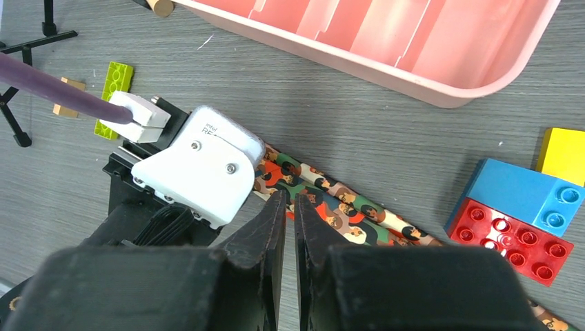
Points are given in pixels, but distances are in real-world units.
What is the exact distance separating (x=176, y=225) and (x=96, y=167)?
295 millimetres

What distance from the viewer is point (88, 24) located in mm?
413

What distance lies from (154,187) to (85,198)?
344 millimetres

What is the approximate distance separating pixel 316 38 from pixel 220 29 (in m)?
0.120

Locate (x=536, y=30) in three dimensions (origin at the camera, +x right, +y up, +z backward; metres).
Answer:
(0.128, 0.072, -0.156)

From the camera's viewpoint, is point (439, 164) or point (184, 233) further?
point (439, 164)

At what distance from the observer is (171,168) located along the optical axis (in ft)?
0.460

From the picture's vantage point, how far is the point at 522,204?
186mm

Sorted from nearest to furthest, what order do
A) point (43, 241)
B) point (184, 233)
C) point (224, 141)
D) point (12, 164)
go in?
point (224, 141), point (184, 233), point (43, 241), point (12, 164)

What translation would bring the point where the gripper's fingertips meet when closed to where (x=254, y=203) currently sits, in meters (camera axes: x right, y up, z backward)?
(-0.039, -0.021, -0.162)

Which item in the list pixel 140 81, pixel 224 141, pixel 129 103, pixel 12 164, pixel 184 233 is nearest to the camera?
pixel 129 103

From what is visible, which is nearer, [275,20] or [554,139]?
[554,139]

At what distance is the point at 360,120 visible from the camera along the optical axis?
0.274 meters

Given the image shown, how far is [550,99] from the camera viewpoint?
223 mm

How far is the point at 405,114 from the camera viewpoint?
0.260 metres

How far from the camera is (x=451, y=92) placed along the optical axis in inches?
6.84

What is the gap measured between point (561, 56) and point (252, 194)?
0.928ft

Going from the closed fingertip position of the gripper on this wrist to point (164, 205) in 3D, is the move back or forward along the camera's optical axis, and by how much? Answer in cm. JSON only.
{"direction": "forward", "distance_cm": 3.6}

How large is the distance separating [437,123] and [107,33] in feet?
1.401

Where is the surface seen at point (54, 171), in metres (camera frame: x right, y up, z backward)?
(-0.351, -0.007, -0.433)

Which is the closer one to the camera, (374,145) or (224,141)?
(224,141)

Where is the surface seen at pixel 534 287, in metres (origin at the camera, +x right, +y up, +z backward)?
(0.182, -0.092, -0.224)

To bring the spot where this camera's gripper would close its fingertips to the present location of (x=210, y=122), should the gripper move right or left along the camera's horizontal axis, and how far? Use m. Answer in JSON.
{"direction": "left", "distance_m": 0.037}

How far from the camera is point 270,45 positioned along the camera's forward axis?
297 millimetres

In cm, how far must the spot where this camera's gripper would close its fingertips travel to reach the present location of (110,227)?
11.2

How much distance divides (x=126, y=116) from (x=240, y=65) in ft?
0.727

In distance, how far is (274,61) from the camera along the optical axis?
30.7cm
